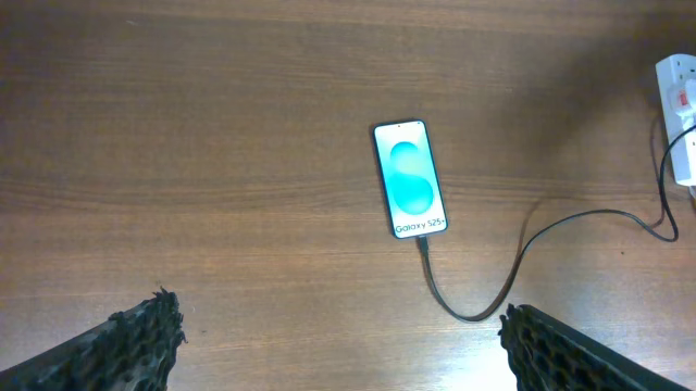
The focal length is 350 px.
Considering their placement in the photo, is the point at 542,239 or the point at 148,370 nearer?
the point at 148,370

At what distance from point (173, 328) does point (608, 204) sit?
61.2 centimetres

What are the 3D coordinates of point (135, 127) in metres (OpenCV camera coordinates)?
(-0.279, -0.090, 0.459)

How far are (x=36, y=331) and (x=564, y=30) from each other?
848mm

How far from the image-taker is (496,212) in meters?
0.499

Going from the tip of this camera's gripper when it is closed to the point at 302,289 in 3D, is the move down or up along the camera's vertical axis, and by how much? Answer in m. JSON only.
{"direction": "down", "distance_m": 0.085}

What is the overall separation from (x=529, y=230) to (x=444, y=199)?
13.2 centimetres

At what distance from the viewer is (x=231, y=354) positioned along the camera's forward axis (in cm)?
42.7

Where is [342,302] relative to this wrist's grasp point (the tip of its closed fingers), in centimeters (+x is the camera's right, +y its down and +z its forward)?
(-0.7, 10.3, 35.8)

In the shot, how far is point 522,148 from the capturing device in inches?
20.55

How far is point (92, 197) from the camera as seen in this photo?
1.437 ft

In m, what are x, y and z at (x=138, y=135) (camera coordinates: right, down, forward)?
(-0.274, -0.080, 0.458)

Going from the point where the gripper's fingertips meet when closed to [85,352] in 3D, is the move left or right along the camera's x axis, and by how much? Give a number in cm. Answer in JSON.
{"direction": "left", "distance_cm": 4.8}

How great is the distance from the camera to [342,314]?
45.1 cm

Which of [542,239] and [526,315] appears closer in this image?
[526,315]

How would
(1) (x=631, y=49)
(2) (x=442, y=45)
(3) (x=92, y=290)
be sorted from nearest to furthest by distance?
(3) (x=92, y=290), (2) (x=442, y=45), (1) (x=631, y=49)

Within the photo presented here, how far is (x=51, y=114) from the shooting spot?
0.449m

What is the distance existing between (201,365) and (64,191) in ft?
0.901

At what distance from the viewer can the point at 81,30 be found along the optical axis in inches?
18.57

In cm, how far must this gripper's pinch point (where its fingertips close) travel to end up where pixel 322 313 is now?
37.2

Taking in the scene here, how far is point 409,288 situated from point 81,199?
0.432m

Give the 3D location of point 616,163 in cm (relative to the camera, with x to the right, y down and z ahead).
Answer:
(41.2, -5.1, 53.7)

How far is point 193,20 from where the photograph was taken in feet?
1.620

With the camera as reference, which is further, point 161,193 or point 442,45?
point 442,45

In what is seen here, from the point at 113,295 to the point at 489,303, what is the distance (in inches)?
18.84

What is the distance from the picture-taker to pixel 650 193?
535 millimetres

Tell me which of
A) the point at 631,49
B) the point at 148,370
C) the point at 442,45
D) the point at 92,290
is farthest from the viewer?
the point at 631,49
